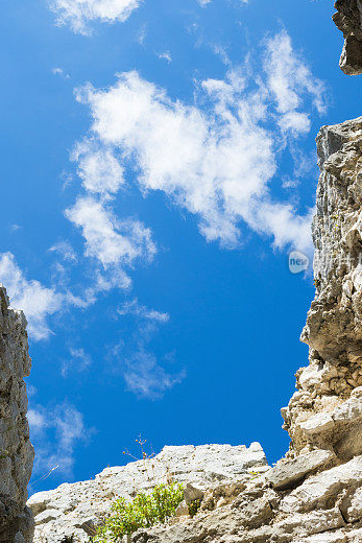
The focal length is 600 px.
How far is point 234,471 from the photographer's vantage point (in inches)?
470

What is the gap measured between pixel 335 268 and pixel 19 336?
5.51 meters

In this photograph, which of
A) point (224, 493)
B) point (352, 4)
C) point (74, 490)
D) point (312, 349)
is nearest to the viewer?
point (352, 4)

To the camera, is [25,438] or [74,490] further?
[74,490]

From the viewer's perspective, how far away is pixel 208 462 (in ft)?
42.9

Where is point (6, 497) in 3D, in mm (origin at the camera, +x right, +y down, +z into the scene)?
(-2268, 2939, 7858)

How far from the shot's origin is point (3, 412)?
9095mm

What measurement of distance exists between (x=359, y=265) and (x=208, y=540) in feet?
14.8

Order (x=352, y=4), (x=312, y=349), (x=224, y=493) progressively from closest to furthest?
(x=352, y=4) → (x=224, y=493) → (x=312, y=349)

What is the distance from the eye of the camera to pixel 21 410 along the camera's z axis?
32.5ft

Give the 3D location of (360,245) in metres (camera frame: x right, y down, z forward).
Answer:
(2.78, -0.40, 9.33)

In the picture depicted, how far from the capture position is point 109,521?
28.9ft

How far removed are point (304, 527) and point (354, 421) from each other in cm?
164

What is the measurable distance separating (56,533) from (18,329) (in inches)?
149

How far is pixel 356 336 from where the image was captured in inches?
368

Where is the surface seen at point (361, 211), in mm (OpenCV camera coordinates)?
(2746, -914, 9170)

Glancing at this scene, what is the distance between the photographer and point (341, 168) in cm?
1023

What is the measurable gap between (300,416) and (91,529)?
4.06 m

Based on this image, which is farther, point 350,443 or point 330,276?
point 330,276

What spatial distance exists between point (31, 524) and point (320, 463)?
4045mm

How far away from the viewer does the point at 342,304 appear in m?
9.65

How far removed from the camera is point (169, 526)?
7617mm

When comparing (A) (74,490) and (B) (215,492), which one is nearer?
(B) (215,492)
